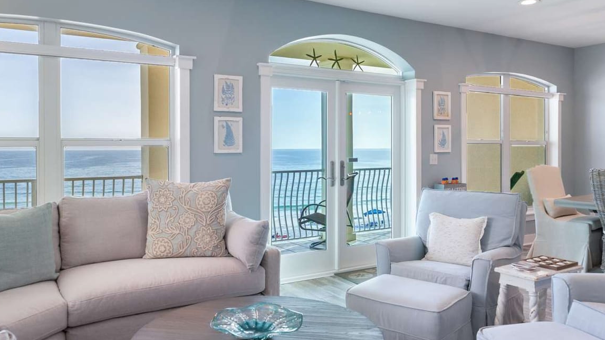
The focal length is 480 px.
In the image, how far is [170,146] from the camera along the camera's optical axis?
392 centimetres

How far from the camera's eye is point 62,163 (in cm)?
351

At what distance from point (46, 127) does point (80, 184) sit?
0.48 m

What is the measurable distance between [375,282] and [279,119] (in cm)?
202

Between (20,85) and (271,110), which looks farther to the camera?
(271,110)

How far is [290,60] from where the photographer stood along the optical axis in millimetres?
4555

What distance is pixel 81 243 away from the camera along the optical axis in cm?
292

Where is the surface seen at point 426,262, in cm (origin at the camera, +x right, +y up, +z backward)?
(84, -62, -327)

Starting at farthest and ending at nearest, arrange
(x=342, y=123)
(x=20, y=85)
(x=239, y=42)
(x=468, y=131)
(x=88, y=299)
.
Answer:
1. (x=468, y=131)
2. (x=342, y=123)
3. (x=239, y=42)
4. (x=20, y=85)
5. (x=88, y=299)

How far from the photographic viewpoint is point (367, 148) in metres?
5.02

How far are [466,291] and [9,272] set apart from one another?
2501mm

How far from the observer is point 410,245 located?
3.37 m

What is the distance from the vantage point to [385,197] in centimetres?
518

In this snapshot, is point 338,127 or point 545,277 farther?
point 338,127

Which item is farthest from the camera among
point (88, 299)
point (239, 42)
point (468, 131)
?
point (468, 131)

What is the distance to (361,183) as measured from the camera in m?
4.98

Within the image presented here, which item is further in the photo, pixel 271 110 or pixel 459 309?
pixel 271 110

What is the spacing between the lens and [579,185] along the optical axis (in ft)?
21.9

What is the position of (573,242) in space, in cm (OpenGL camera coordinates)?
(251, -66, -451)

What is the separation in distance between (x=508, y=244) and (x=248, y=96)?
235 cm

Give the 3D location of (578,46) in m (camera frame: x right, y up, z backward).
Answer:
(3.72, 1.67, -6.46)

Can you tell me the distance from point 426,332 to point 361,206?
244 centimetres

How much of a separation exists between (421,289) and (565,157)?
4839mm
